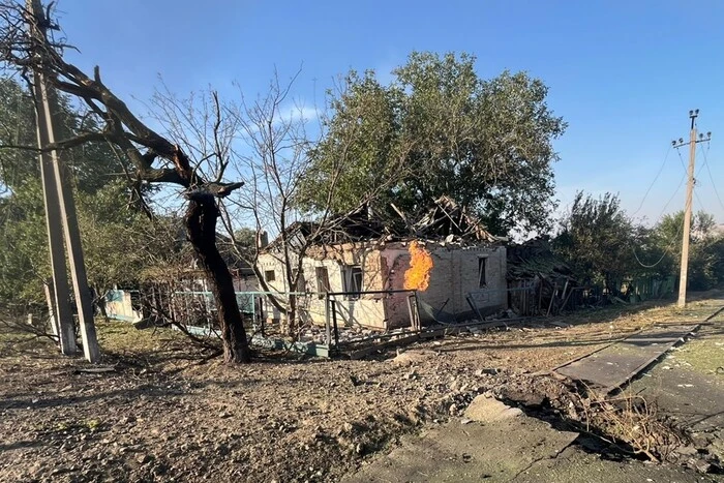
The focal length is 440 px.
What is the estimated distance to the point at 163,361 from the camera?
915cm

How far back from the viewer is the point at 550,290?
1930 centimetres

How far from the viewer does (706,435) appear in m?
5.18

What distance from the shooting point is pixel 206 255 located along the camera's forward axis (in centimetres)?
788

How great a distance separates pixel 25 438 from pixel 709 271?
39.2 meters

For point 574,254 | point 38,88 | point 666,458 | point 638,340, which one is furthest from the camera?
point 574,254

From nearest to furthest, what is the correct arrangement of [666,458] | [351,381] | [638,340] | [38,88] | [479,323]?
[666,458]
[351,381]
[38,88]
[638,340]
[479,323]

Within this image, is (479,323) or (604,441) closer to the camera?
(604,441)

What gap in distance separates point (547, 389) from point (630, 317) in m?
12.5

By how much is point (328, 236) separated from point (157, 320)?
19.9ft

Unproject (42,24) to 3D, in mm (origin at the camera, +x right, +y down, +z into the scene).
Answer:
(-5635, -3836, 7852)

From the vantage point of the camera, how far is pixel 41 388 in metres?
6.97

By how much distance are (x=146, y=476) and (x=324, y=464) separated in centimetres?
150

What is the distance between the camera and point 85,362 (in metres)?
8.76

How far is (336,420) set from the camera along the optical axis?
16.3 feet

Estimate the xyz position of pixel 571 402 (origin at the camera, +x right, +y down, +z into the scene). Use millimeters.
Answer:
(2896, 2231, 6148)

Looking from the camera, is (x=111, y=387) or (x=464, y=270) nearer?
(x=111, y=387)

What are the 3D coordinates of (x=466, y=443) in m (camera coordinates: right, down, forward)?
(1.08, 2.07, 4.56)

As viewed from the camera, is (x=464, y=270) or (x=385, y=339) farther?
(x=464, y=270)

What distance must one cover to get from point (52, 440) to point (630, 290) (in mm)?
27691

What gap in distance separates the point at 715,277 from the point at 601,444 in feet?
125

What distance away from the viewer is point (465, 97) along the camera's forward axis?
68.2ft

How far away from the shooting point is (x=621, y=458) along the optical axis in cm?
433
